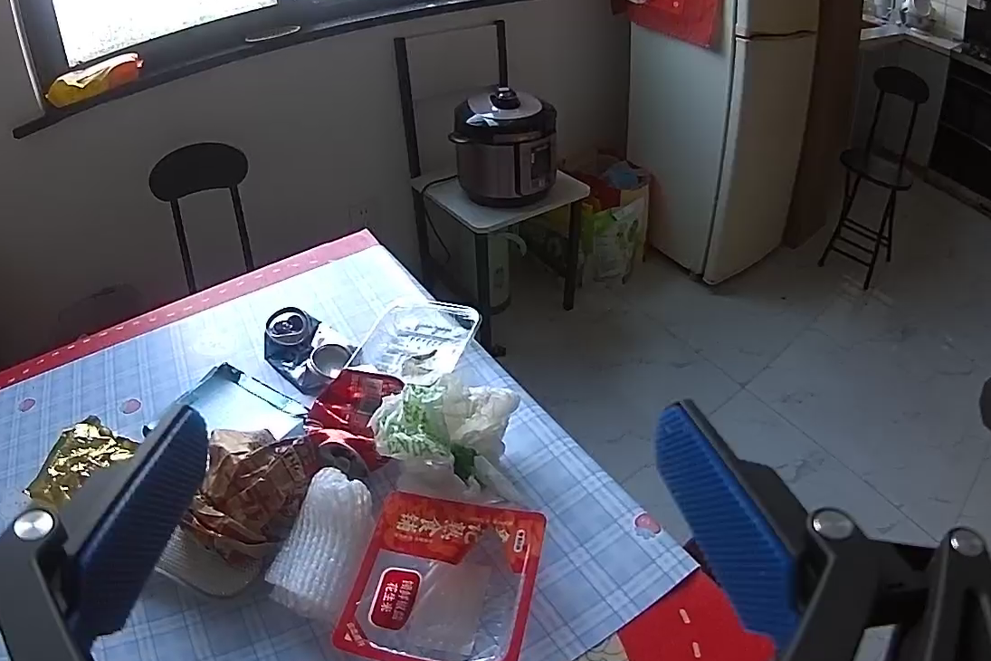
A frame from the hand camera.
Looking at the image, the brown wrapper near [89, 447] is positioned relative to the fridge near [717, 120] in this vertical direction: down.
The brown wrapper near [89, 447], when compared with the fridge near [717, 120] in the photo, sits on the left.
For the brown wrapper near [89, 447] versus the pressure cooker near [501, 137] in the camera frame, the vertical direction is down.
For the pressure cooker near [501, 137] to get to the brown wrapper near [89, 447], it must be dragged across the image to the left.
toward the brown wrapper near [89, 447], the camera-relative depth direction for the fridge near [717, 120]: closer
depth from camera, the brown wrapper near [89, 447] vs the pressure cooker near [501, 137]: closer
